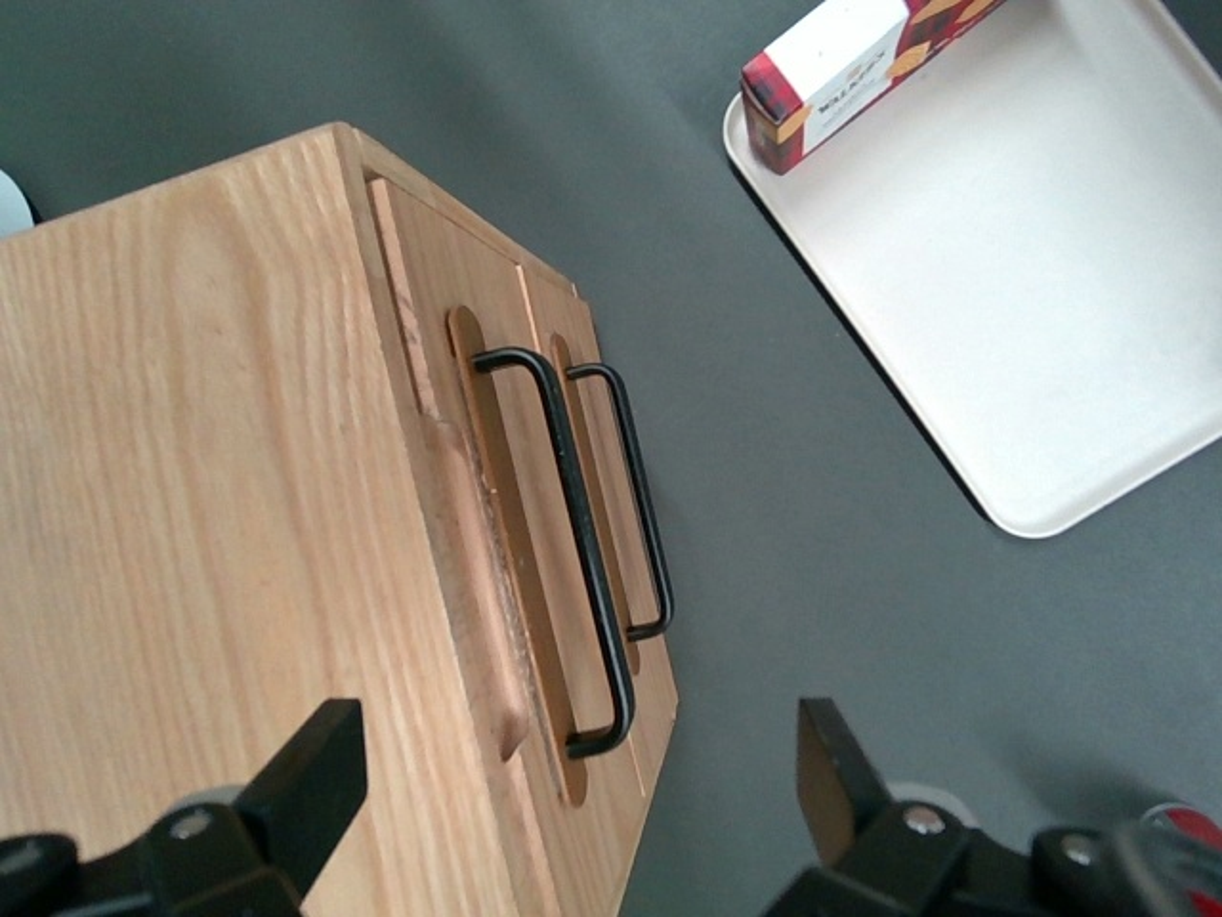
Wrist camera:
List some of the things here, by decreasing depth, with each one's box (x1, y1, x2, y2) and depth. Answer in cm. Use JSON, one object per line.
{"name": "white tray", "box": [724, 0, 1222, 537], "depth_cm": 50.4}
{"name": "red and white box", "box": [741, 0, 1002, 174], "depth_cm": 42.1}
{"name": "wooden cabinet", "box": [0, 126, 676, 915], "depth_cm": 24.8}

